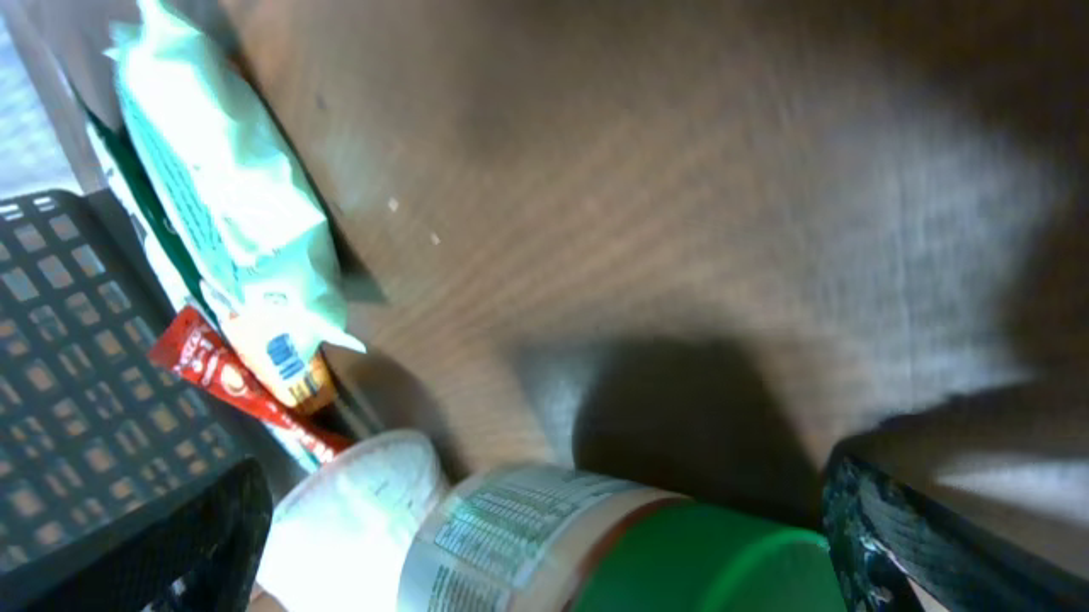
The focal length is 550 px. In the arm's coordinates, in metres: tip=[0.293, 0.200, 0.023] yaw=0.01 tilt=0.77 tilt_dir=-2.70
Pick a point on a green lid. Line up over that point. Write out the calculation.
Green lid: at (701, 560)
Going straight down, the gripper lands at: (656, 382)
Error right in the picture ≈ 0.026 m
Error up in the picture ≈ -0.004 m
Picture right, in the arm's axes = (cos(yaw), sin(yaw)) = (cos(0.01), sin(0.01)) = (1.000, 0.010)
Picture up, in the arm's axes = (-sin(yaw), cos(yaw)) = (-0.010, 1.000)
Move = error right × picture right + error up × picture up = 0.026 × (1.000, 0.010) + (-0.004) × (-0.010, 1.000) = (0.026, -0.004) m
New position = tip + move = (0.293, 0.200) + (0.026, -0.004) = (0.319, 0.196) m
Distance to move = √(0.026² + (-0.004)²) = 0.026 m
Lined up before the move (within 0.02 m)? 0.026 ≥ 0.02, so no
